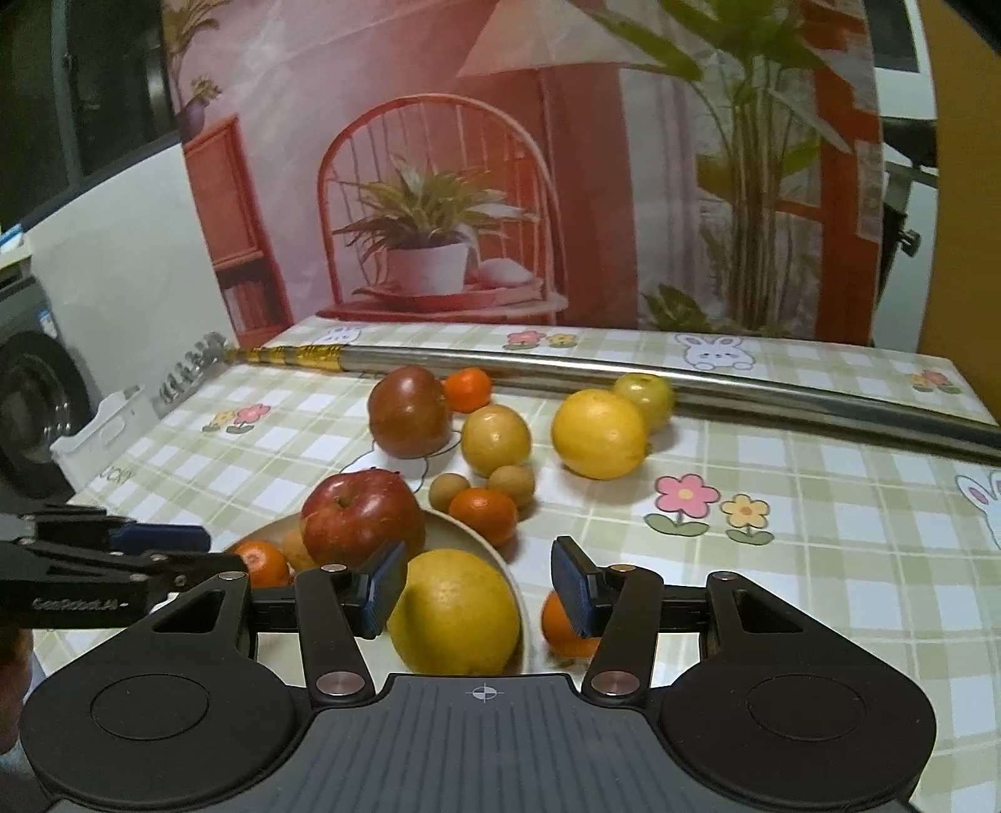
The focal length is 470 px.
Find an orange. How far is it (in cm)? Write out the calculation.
Location: (488, 512)
Edge pixels: (460, 492), (514, 530)
Apparent span = √((514 − 460)² + (530 − 492)²) = 66 px
Real span ≈ 3.7 cm
Distance = focal length × real span ÷ apparent span = 470 × 3.7 ÷ 66 = 26.3 cm
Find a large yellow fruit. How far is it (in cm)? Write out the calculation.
Location: (599, 430)
Edge pixels: (550, 434), (646, 434)
Apparent span = 646 − 550 = 96 px
Real span ≈ 5.8 cm
Distance = focal length × real span ÷ apparent span = 470 × 5.8 ÷ 96 = 28.4 cm
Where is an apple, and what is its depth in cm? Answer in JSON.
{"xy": [356, 512], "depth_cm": 21.3}
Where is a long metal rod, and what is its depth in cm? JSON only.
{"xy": [714, 396], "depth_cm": 31.7}
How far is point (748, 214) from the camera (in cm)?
51.5
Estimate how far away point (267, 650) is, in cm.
21.1
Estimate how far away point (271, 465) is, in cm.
36.7
